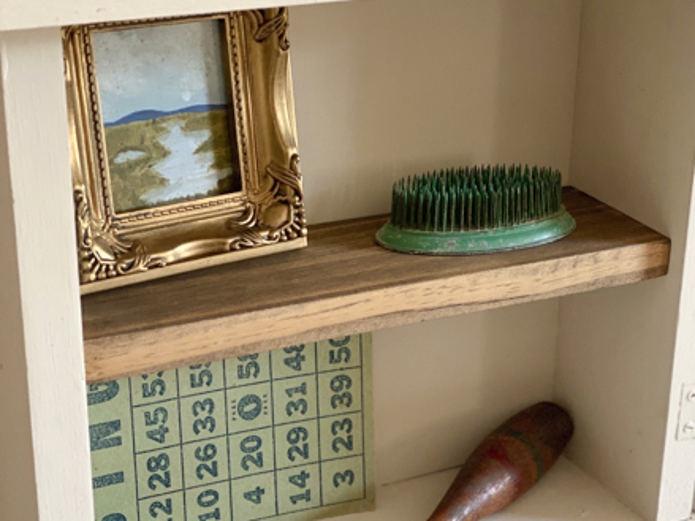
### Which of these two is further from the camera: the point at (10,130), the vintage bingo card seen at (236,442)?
The vintage bingo card seen at (236,442)

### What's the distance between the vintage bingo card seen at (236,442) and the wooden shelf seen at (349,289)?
13.2 centimetres

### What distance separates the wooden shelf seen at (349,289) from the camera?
87.3 centimetres

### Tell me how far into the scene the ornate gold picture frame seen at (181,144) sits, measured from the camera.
87.4 centimetres

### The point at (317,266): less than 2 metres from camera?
Yes

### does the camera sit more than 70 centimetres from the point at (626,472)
Yes

